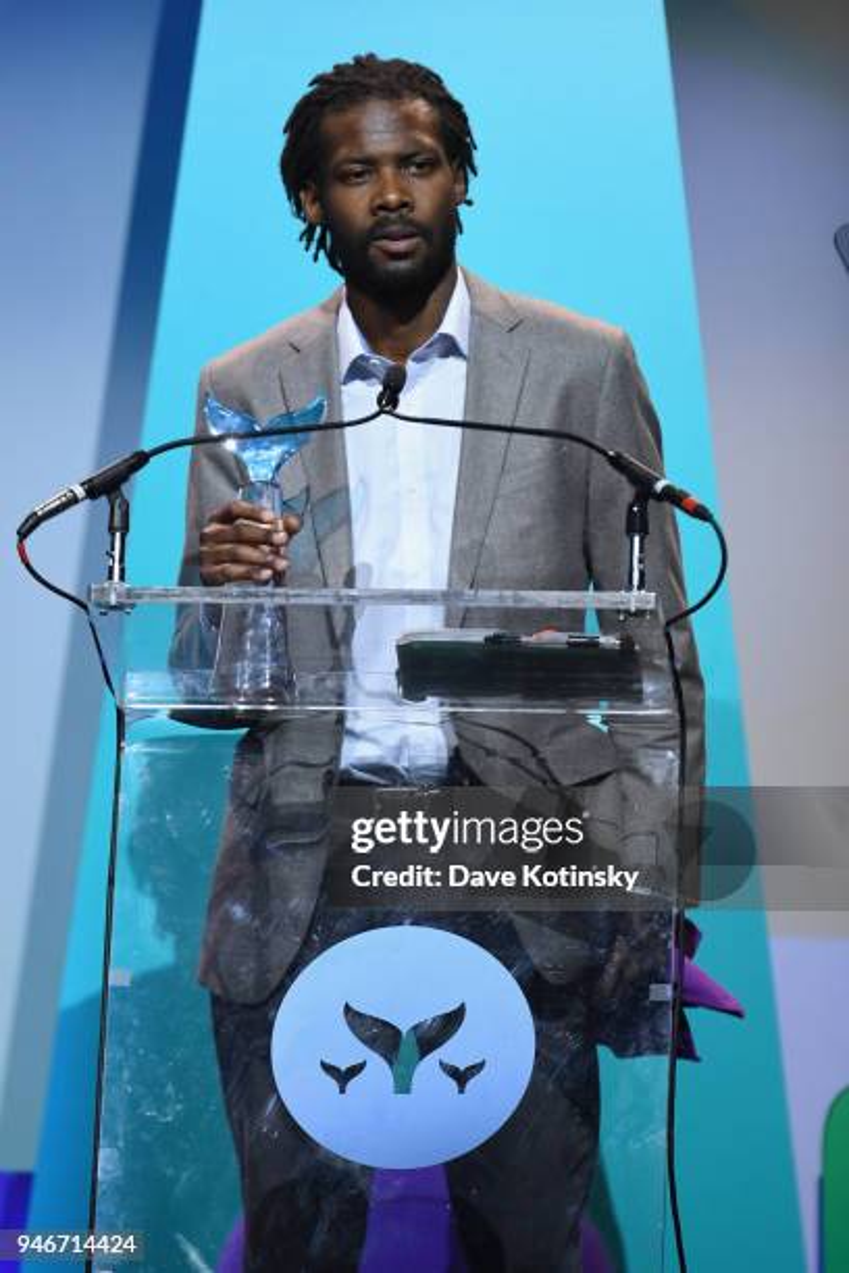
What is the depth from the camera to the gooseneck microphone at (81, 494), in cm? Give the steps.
Opposite edges: (16, 530), (150, 459)
Real span across the view ~ 16.4 cm
Apparent span = sqrt((150 - 16)**2 + (530 - 459)**2) = 152 px
Focal length ~ 4860 px
Distance from the camera = focal length * real span / apparent span = 4860 * 16.4 / 152 = 524.4 cm
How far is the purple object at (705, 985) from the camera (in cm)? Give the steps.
Opposite edges: (691, 920), (687, 1061)
Real span across the view ~ 15.9 cm
Apparent span = sqrt((691 - 687)**2 + (1061 - 920)**2) = 141 px
Distance from the camera = focal length * real span / apparent span = 4860 * 15.9 / 141 = 548.0 cm
